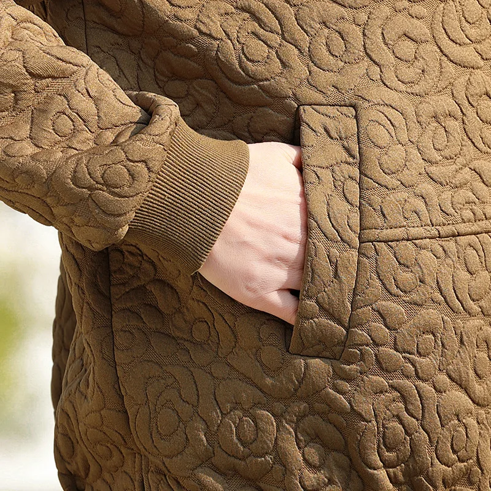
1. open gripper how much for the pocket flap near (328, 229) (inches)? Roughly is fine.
1 in.
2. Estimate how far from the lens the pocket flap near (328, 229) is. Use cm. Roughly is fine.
56 cm.
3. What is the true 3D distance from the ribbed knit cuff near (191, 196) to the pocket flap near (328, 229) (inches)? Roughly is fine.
3 in.
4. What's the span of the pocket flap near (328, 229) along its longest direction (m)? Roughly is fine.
0.15 m.
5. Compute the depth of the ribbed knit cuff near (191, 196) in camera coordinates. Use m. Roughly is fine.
0.56 m.
